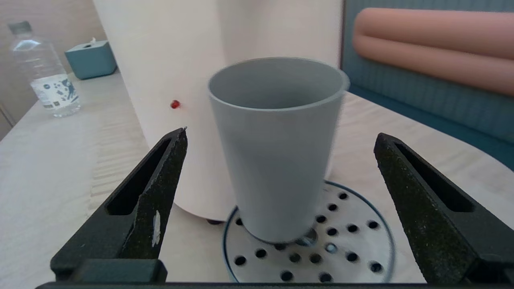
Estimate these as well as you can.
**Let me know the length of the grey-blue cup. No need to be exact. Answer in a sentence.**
The object referred to as the grey-blue cup is roughly 5 in long.

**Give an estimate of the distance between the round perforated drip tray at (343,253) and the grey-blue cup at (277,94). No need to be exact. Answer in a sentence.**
Taking depth into account, the round perforated drip tray at (343,253) and the grey-blue cup at (277,94) are 5 in apart.

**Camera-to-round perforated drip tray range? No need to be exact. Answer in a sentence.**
In camera coordinates, the round perforated drip tray has a depth of 7 in.

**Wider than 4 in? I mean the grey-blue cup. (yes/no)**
no

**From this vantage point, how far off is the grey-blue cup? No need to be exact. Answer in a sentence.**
By my estimate, the grey-blue cup is 7 in from the camera.

